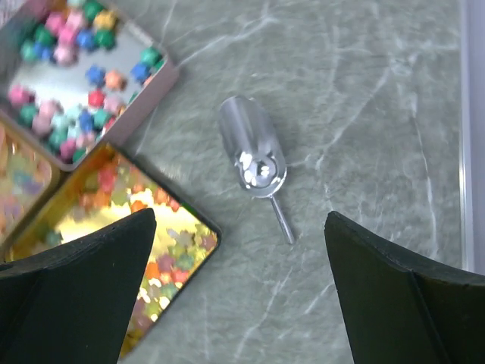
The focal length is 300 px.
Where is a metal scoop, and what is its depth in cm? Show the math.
Pixel: (251, 144)
Edge pixels: (239, 178), (285, 162)
Size in pixels = √((285 − 239)² + (178 − 162)²) = 49 px
True size ≈ 5.5 cm
Distance from the camera = focal length × true size ÷ size in pixels = 300 × 5.5 ÷ 49 = 33.7 cm
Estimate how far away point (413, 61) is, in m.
0.381
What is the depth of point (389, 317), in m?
0.082
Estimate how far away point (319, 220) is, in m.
0.367
